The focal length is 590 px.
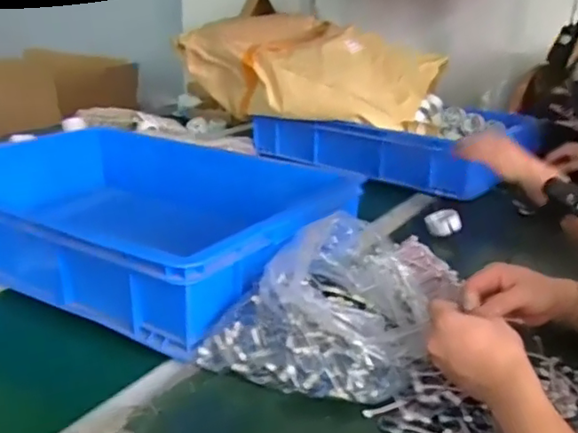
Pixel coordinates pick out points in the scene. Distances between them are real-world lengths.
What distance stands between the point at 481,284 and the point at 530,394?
0.596 feet

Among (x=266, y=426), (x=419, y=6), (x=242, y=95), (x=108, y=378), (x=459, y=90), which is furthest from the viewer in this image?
(x=419, y=6)

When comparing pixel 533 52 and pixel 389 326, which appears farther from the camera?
pixel 533 52

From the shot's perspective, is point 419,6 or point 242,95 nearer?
point 242,95

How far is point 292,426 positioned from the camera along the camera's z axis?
0.550 meters

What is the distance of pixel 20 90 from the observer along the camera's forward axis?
7.091ft

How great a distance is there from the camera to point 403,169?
3.910 feet

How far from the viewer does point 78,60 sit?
2111 millimetres

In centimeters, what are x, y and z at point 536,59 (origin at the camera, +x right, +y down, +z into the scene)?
(63.7, -40.5, 151.6)

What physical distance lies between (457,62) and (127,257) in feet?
4.519

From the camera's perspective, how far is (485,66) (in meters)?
1.629

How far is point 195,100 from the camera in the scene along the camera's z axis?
6.197 ft

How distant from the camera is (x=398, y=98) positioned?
4.388 feet

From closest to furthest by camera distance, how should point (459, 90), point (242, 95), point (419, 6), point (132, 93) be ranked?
point (242, 95)
point (459, 90)
point (419, 6)
point (132, 93)

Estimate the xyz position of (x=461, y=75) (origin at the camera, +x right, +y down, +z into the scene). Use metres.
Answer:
(0.501, -0.409, 1.717)

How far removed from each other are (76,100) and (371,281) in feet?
5.898

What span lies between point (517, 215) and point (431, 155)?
0.203m

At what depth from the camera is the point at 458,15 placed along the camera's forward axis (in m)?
1.721

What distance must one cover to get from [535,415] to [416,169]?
0.752 meters

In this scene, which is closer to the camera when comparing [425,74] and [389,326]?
[389,326]

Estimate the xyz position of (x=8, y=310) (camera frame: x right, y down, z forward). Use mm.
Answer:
(-386, 129, 811)

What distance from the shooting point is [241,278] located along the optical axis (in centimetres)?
67.3

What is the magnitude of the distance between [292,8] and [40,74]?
3.031 feet
